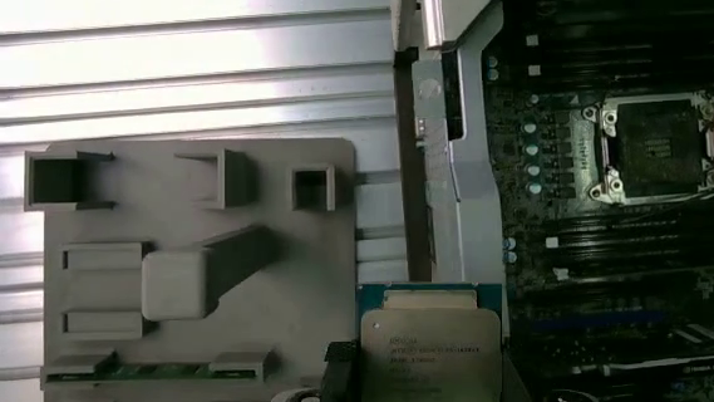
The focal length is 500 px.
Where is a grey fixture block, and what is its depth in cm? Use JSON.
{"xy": [59, 179], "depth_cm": 33.3}
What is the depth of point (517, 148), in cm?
34.4
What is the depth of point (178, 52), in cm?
36.0
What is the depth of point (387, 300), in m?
0.152
